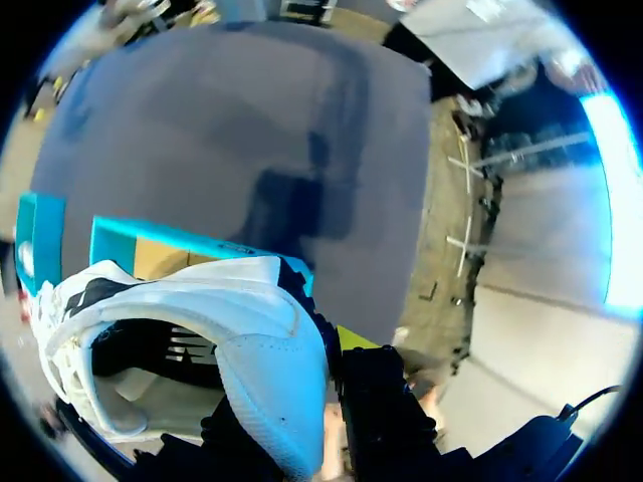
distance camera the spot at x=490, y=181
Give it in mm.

1409 millimeters

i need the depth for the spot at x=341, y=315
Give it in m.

0.41 meters

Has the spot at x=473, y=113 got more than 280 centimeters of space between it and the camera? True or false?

False

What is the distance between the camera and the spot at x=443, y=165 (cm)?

132 centimeters

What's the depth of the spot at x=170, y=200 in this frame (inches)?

13 inches

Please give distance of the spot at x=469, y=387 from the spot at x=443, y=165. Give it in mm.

1773 millimeters

